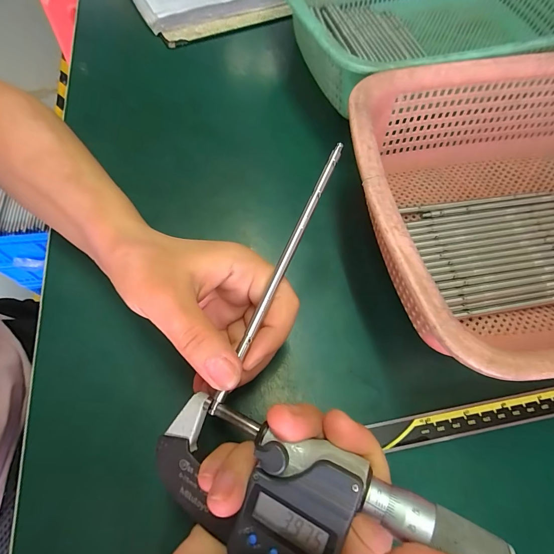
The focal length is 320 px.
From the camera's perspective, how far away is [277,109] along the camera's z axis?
1.116 feet

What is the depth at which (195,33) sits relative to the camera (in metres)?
0.363

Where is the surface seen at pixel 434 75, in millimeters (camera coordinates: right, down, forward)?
(116, -148, 238)

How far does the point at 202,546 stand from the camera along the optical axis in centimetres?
13.9

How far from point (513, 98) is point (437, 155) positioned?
6.5cm

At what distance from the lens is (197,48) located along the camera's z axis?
0.365 metres

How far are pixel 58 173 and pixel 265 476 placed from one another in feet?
0.693

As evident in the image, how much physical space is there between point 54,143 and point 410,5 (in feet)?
1.414

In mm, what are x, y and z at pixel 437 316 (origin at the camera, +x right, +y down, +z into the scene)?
(77, 19, 156)

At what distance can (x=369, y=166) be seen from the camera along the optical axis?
196mm

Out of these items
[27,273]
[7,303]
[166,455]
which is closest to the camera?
[166,455]

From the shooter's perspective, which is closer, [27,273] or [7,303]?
[7,303]

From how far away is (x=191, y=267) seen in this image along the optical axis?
0.558 feet

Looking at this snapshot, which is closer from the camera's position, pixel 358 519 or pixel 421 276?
pixel 358 519

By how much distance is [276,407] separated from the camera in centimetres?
13.6

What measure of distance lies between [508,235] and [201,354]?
9.69 inches

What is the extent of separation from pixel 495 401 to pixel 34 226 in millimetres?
885

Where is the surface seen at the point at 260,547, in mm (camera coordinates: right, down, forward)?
(-6, 106, 128)

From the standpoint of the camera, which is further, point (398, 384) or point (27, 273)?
point (27, 273)

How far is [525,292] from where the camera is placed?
9.07 inches

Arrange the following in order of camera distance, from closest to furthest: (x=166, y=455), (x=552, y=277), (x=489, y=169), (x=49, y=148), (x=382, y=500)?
(x=382, y=500)
(x=166, y=455)
(x=49, y=148)
(x=552, y=277)
(x=489, y=169)

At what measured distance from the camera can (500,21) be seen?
37.5cm

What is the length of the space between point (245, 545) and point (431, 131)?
1.011 feet
